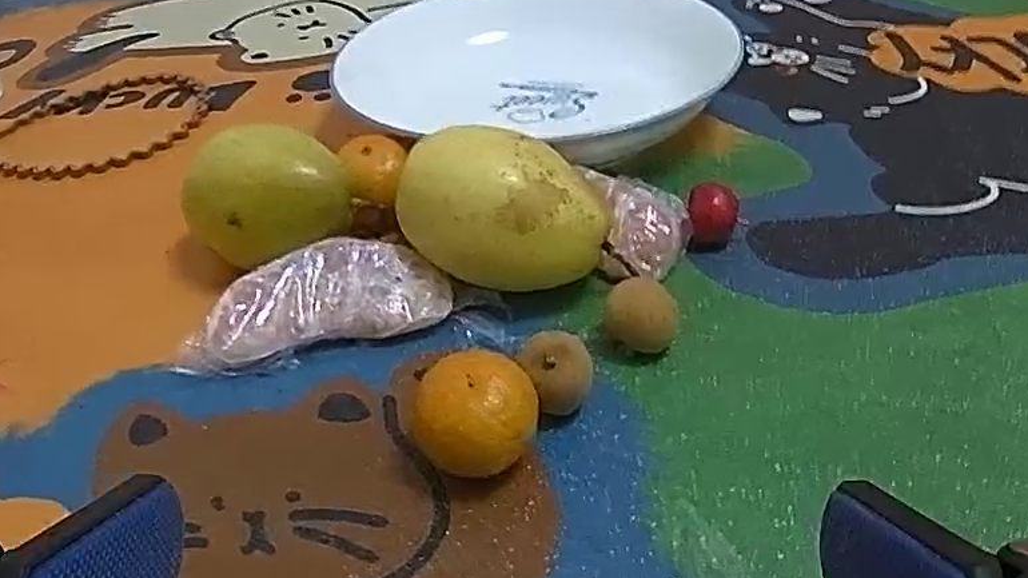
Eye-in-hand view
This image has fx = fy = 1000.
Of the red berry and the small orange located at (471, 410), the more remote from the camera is the red berry.
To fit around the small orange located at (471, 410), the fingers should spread 4 cm.
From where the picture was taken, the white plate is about 54 cm away.
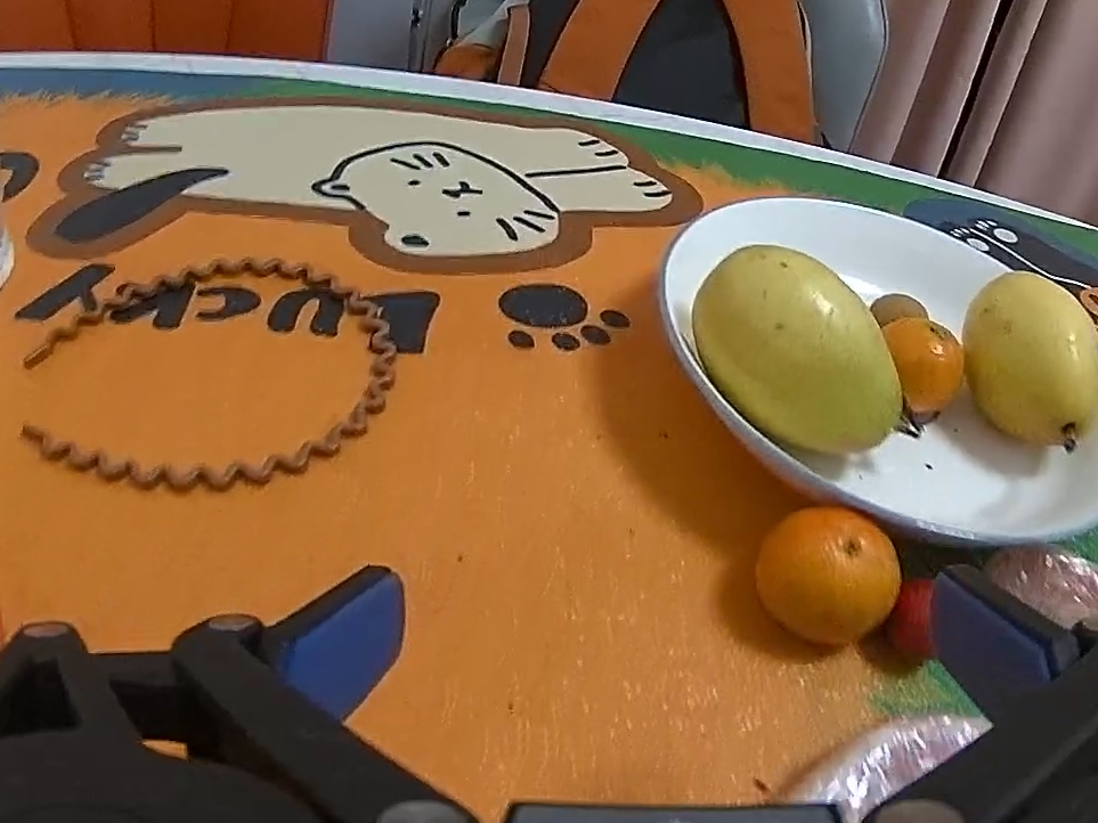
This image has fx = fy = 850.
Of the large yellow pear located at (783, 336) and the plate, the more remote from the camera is the plate.
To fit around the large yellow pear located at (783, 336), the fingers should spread 6 cm.
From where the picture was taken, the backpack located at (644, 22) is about 74 cm away.
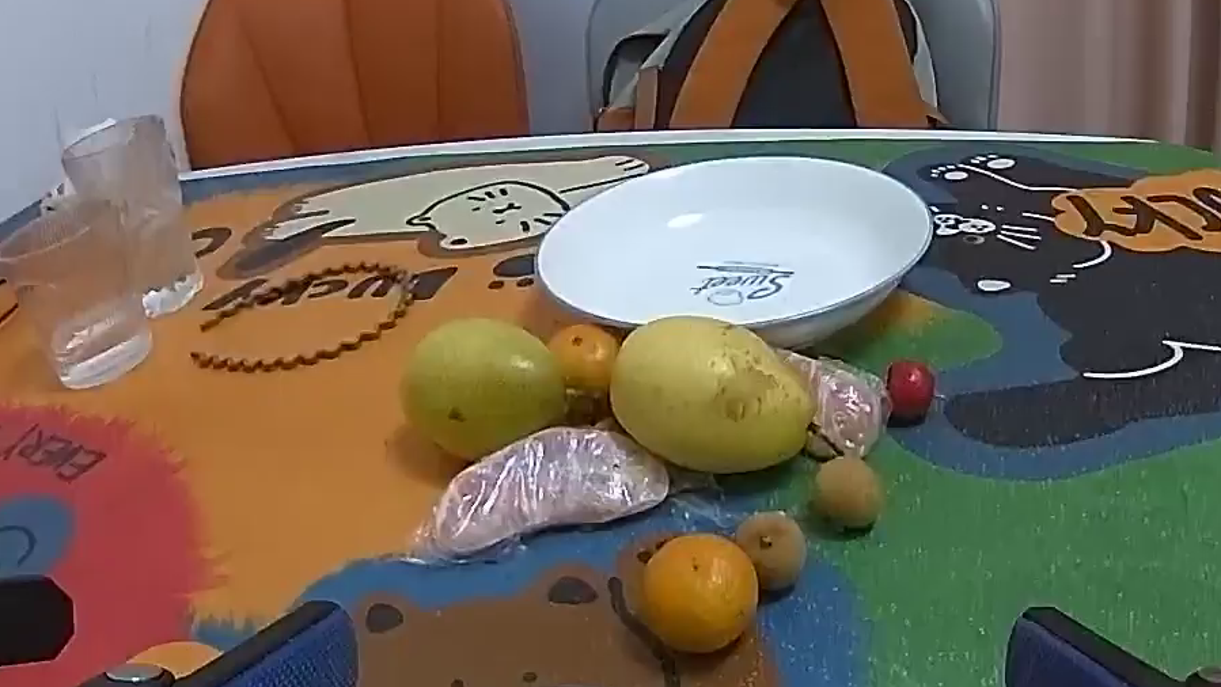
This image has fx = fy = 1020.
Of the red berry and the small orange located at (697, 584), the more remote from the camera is the red berry.
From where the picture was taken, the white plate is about 57 cm away.
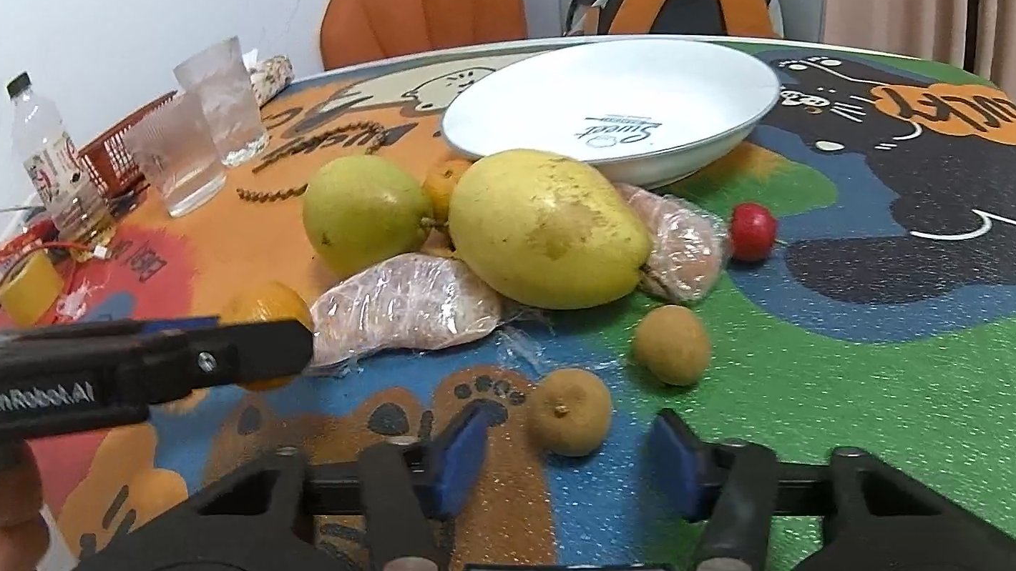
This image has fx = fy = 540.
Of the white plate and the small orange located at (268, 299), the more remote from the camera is the white plate.
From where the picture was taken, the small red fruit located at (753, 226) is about 21 cm away.
